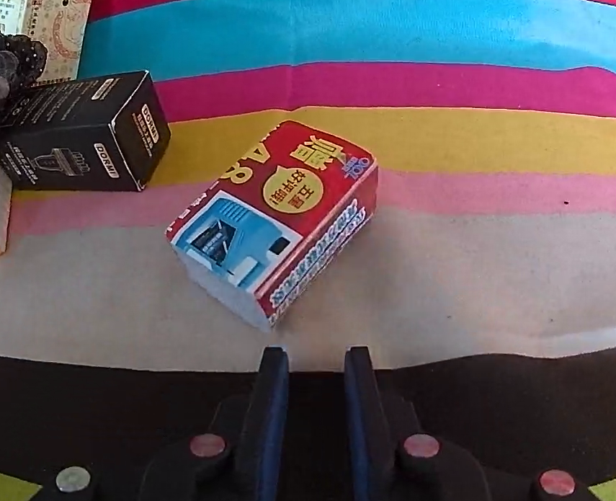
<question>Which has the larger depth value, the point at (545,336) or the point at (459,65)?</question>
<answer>point at (459,65)</answer>
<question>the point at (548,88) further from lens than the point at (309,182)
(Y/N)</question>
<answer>Y.</answer>
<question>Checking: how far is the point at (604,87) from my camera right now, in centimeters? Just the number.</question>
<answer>20.3</answer>
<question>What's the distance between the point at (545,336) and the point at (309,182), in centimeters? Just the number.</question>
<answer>9.0</answer>
